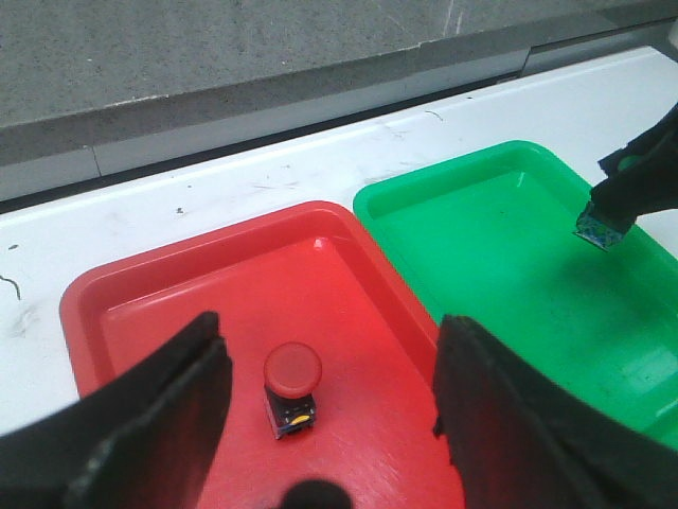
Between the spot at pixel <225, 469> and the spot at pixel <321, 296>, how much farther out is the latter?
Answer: ~10.6 centimeters
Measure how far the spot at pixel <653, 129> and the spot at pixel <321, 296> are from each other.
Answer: ~29.3 centimeters
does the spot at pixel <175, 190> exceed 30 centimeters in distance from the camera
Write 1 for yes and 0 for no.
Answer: 1
